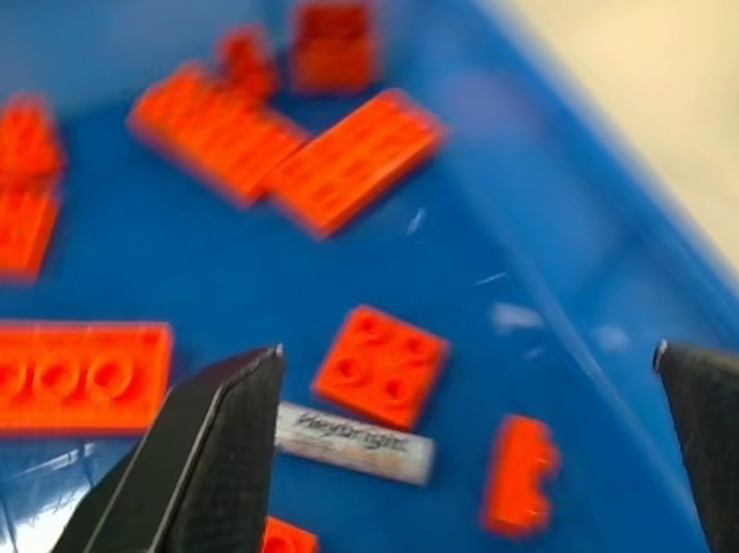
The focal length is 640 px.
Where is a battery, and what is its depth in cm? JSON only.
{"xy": [352, 441], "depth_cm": 18.3}
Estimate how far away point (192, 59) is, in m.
0.251
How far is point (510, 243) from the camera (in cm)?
22.1
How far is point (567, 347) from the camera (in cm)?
20.4
